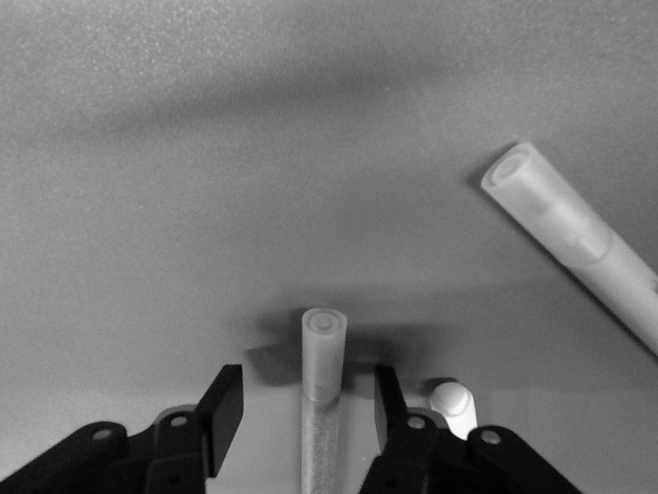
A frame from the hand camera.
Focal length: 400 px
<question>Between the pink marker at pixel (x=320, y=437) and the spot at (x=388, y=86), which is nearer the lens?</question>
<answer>The spot at (x=388, y=86)</answer>
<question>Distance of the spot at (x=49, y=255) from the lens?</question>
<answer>Around 147 mm</answer>
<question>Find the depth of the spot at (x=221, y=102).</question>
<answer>Around 110 mm</answer>
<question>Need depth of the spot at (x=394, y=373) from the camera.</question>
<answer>Around 149 mm</answer>
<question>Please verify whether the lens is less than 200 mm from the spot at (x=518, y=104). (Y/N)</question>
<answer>Y</answer>
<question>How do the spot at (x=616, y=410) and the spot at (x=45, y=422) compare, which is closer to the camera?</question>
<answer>The spot at (x=616, y=410)</answer>
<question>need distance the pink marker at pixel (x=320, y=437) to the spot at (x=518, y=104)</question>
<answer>Around 140 mm</answer>
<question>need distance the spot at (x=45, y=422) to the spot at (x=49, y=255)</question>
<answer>Around 116 mm</answer>
